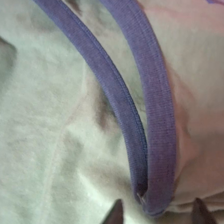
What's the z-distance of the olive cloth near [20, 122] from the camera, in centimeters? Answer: 15.7 centimeters
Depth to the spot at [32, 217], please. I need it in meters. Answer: 0.152 meters
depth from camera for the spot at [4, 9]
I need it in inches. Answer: 6.5 inches
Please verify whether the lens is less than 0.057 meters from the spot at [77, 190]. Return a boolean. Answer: false
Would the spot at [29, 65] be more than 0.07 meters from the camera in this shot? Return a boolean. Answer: true
